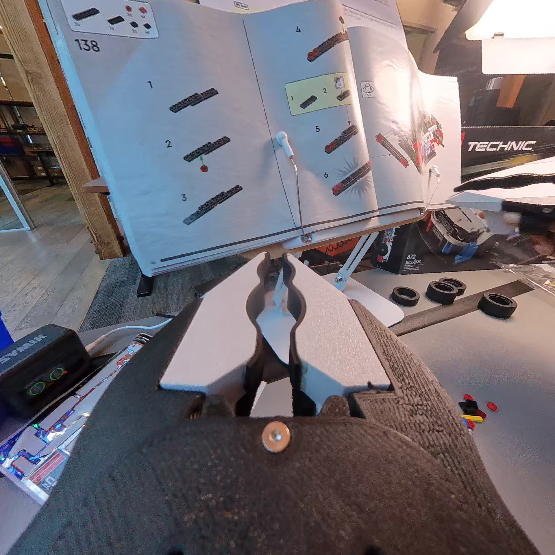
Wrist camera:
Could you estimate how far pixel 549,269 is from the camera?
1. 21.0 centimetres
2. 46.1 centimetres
2.
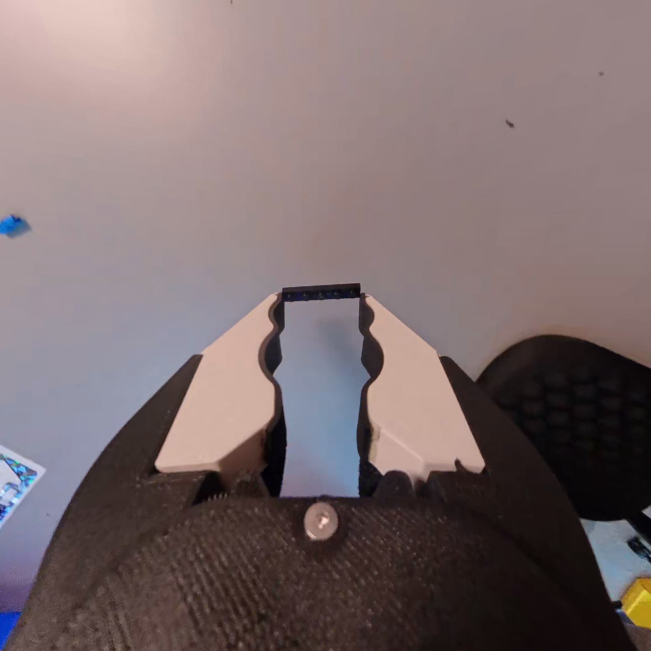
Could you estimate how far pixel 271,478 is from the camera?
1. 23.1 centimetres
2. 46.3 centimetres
1.
